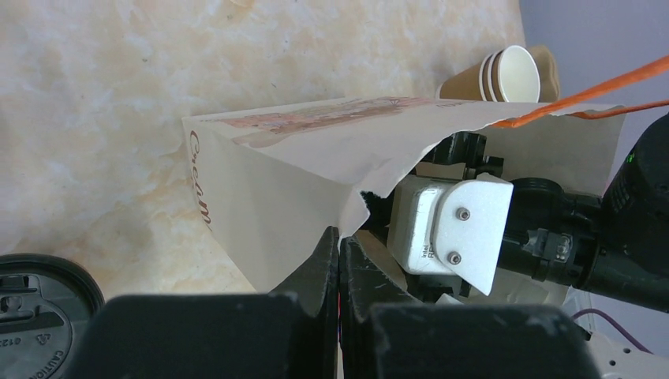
The point at column 242, row 63 has a depth from the camera of 0.371 m.
Straight-line distance, the point at column 338, row 86 to the point at column 9, row 162: 0.328 m.
The point at column 152, row 190 sits 0.325 m from the camera.
The range from the camera to the point at column 81, row 286 is 0.219 m.
Relative to the camera, the point at column 269, row 200 sits at a depth of 0.188 m.
The distance from the camera to the point at column 87, row 244 comes out to 0.298 m.
